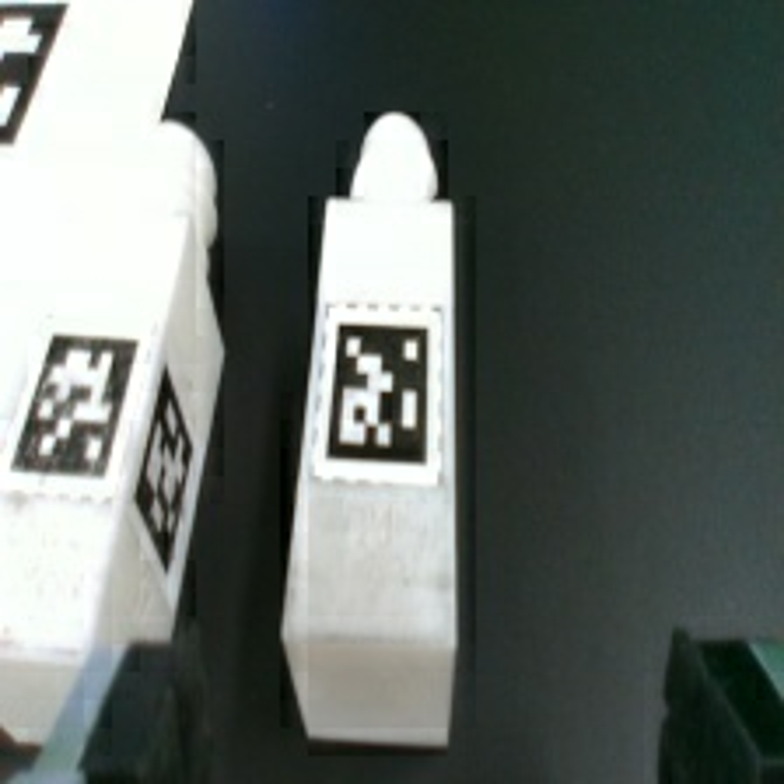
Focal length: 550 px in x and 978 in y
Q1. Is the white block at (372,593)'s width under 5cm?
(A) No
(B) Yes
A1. B

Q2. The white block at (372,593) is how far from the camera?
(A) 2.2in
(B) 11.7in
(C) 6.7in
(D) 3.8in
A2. D

